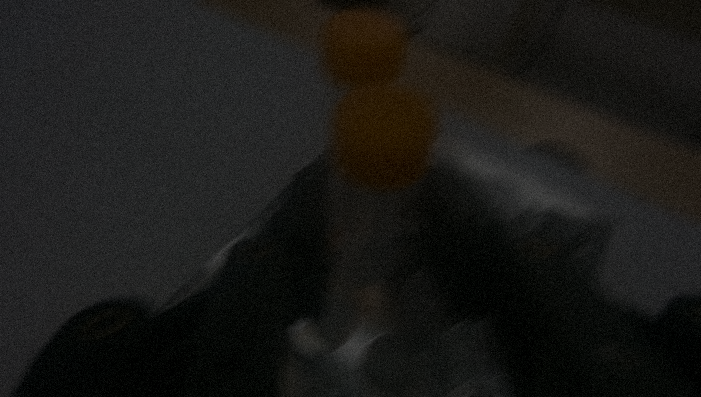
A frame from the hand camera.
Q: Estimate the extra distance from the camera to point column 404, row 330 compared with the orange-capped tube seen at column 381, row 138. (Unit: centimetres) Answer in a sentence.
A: Subtracting the depth of the orange-capped tube seen at column 381, row 138 from that of point column 404, row 330 gives 9.5 centimetres.
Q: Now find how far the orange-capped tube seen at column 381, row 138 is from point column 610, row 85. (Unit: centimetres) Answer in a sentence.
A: The estimated distance from the orange-capped tube seen at column 381, row 138 to point column 610, row 85 is 179.9 centimetres.
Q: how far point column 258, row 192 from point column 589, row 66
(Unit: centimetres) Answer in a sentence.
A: A string stretched from point column 258, row 192 to point column 589, row 66 would measure 177.2 centimetres.
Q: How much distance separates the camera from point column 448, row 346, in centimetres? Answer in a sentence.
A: The distance between the lens and point column 448, row 346 is 14.9 centimetres.
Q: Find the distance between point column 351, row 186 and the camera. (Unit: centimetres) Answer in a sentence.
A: Seen from the camera, point column 351, row 186 lies at a depth of 6.8 centimetres.
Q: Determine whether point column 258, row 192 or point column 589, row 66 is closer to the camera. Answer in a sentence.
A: Of point column 258, row 192 and point column 589, row 66, the one in front from the camera's view is point column 258, row 192.
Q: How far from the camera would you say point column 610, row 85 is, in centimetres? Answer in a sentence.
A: Point column 610, row 85 sits 144.6 centimetres from the camera.
